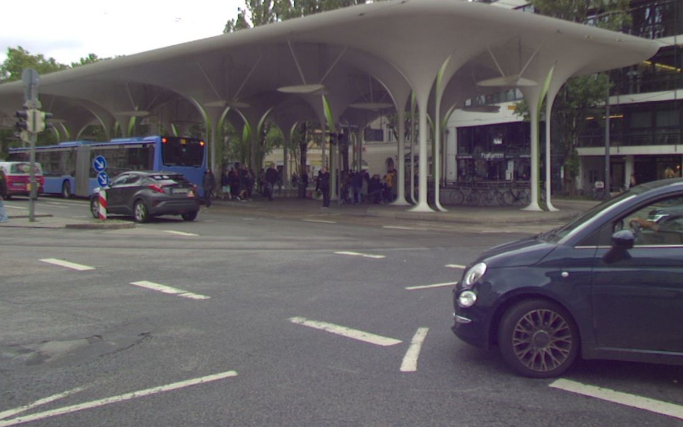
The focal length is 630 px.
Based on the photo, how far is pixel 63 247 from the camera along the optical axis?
1408 cm

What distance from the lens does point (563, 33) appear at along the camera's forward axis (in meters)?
20.9

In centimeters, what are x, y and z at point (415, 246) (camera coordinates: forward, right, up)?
(1460, 172, -74)

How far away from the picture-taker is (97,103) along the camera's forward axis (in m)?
40.2

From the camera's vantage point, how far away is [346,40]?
853 inches

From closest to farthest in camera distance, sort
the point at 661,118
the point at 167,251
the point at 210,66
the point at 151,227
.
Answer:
the point at 167,251 < the point at 151,227 < the point at 210,66 < the point at 661,118

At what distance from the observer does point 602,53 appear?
23.1m

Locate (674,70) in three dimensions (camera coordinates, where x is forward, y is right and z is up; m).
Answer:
(42.26, 23.42, 9.74)

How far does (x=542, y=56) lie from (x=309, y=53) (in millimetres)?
10822

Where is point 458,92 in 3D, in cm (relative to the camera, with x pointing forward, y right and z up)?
(3616, 689, 694)

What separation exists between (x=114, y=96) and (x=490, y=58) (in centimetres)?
2502

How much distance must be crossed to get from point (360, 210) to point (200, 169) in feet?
25.0

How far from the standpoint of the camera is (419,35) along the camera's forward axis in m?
20.7

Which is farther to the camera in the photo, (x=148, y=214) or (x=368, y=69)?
(x=368, y=69)

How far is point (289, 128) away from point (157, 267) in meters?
48.5

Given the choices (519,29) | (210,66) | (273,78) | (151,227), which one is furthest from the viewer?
(273,78)

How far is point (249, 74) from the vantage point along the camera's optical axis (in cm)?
3269

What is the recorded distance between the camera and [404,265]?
11441mm

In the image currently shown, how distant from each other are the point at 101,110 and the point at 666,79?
41.8 meters

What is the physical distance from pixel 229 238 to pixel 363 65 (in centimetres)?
1416

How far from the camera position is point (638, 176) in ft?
156

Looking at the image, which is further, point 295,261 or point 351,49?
point 351,49
